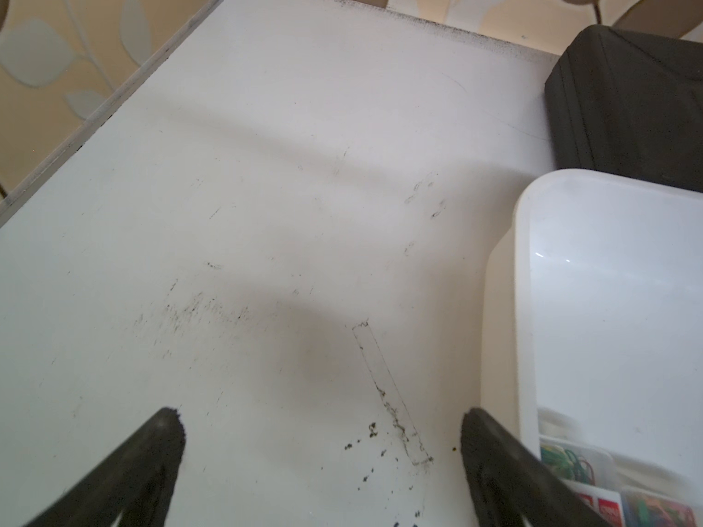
The lateral move that lines the hand up with the black case @ (657, 105) is 10.0 inches to the right.
In camera coordinates, the black case @ (657, 105) has a depth of 9.2 inches.
In the wrist view, the vertical jog that puts the tool tip in line with the black case @ (657, 105) is 2.9 inches up.
